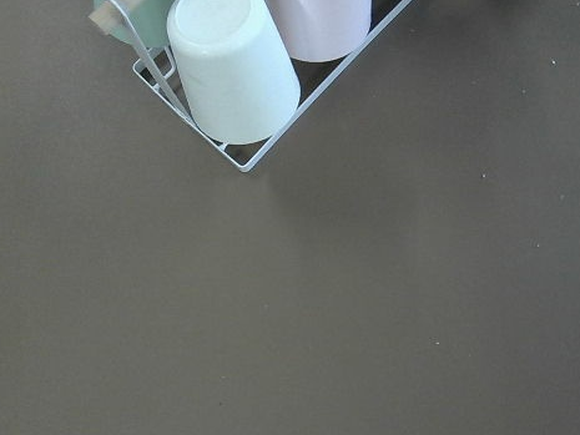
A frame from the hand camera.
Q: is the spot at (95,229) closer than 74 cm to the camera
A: yep
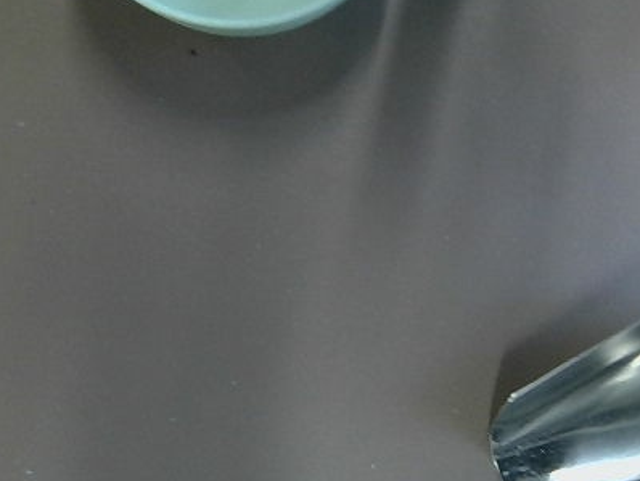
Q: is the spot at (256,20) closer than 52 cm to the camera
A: yep
